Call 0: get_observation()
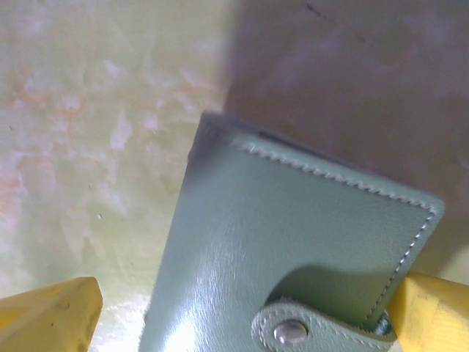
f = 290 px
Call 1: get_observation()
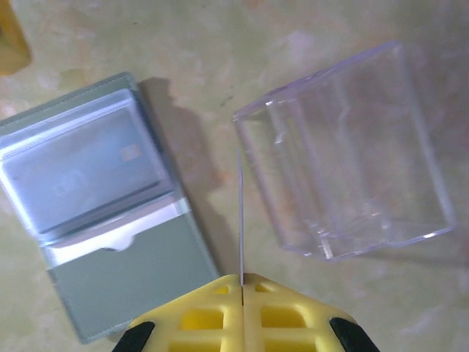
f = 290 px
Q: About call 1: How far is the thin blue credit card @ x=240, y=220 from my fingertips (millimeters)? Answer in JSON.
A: {"answer_mm": 111}
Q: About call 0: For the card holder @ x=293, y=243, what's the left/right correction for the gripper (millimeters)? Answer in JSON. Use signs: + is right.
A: {"right_mm": 13}
